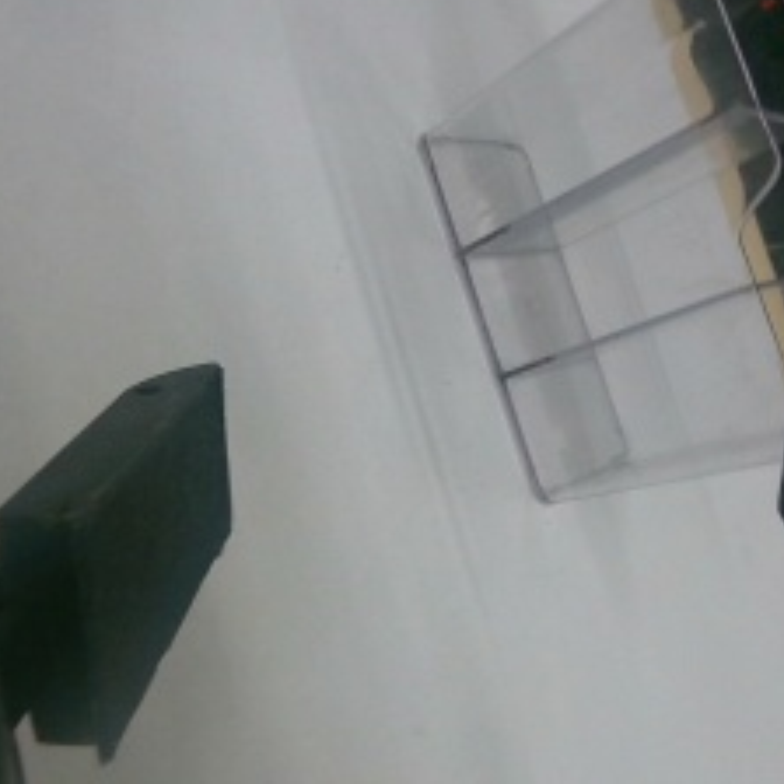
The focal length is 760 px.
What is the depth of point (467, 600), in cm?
20.5
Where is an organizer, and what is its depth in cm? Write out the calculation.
Position in the image: (663, 229)
Endpoints: (580, 23), (744, 462)
Size in the image = sqrt((744 - 580)**2 + (462 - 23)**2) = 469 px
Real size ~ 12.2 cm
Distance from the camera = focal length * real size / size in the image = 760 * 12.2 / 469 = 19.8 cm
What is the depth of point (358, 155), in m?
0.227
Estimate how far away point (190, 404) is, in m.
0.086
